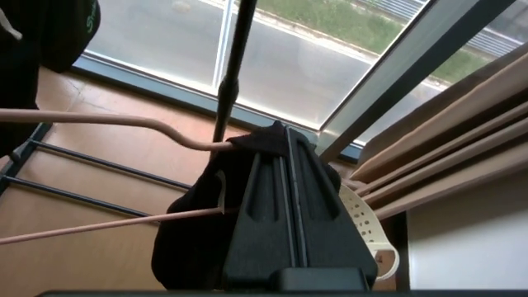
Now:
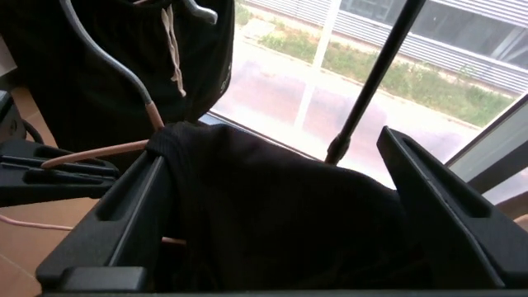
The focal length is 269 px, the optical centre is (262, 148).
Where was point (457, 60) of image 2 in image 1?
out of view
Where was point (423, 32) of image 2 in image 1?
out of view
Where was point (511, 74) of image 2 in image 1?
[413, 2]
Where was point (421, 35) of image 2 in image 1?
out of view
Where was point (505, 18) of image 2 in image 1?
out of view
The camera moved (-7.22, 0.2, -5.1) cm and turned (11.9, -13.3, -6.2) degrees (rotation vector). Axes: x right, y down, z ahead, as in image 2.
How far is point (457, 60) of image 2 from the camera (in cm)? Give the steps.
Match in image 1: out of view, so can't triangulate
Depth by eye ≈ 84.7 cm
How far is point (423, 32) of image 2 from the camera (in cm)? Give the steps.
Match in image 1: out of view, so can't triangulate
Depth by eye ≈ 82.6 cm
